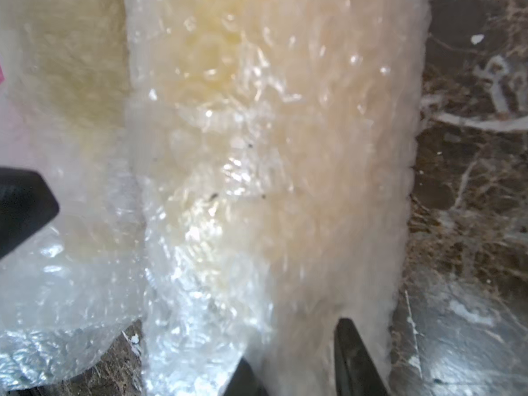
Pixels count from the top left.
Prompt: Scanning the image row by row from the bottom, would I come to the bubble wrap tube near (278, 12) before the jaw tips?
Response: No.

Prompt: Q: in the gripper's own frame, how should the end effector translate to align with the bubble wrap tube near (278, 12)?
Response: Left: 7 mm, up: 87 mm.

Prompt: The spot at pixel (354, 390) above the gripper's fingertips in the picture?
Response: No.

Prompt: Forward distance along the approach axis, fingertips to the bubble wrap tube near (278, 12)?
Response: Around 12 mm.

